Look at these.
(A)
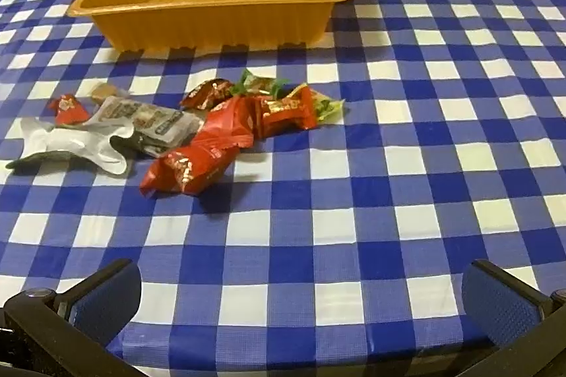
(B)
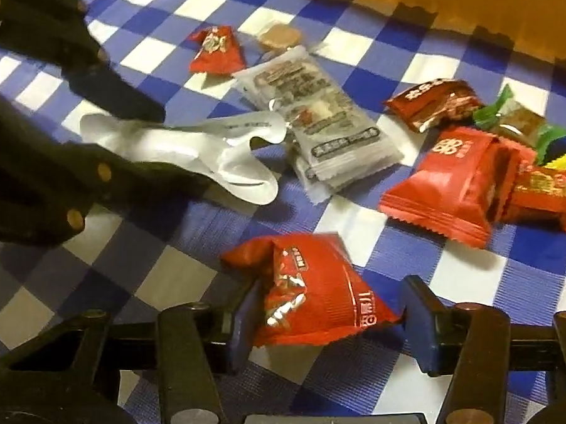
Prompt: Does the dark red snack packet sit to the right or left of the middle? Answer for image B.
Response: right

